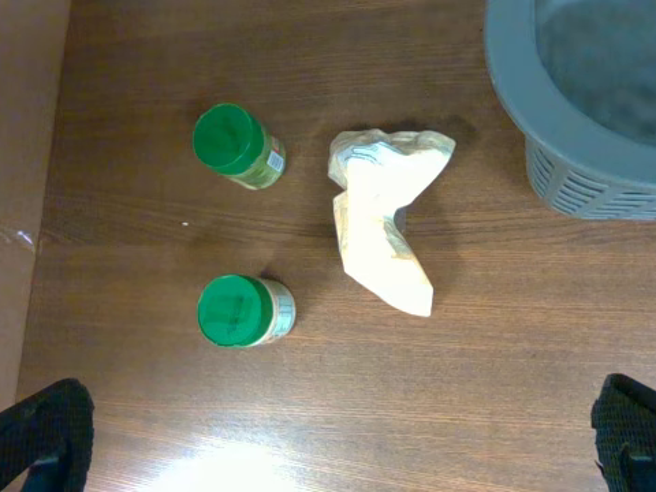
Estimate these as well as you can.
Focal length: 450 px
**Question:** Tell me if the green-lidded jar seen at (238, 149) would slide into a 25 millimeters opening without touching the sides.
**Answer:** No

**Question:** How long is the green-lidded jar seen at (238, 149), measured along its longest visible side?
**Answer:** 98 millimeters

